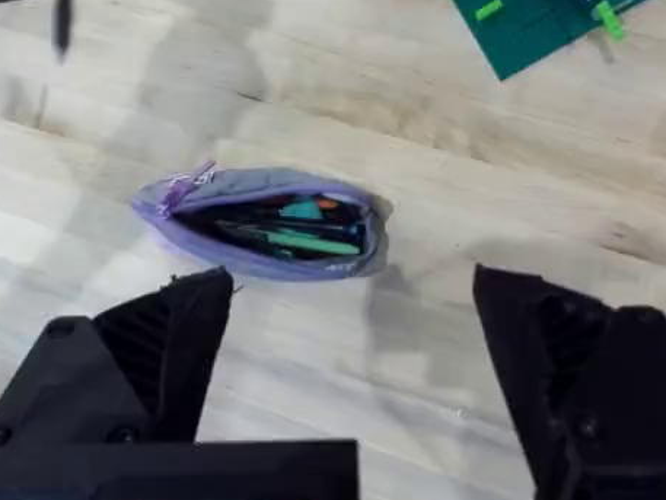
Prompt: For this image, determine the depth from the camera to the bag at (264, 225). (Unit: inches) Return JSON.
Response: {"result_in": 18.9}

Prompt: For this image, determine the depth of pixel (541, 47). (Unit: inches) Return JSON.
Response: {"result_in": 18.6}

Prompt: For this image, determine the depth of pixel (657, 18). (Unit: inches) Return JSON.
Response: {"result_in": 18.0}

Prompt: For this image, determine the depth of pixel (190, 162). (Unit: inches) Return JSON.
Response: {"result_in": 20.8}

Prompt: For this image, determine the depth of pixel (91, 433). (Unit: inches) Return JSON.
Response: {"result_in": 4.4}

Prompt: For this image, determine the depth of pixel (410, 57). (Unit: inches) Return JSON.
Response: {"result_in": 19.4}

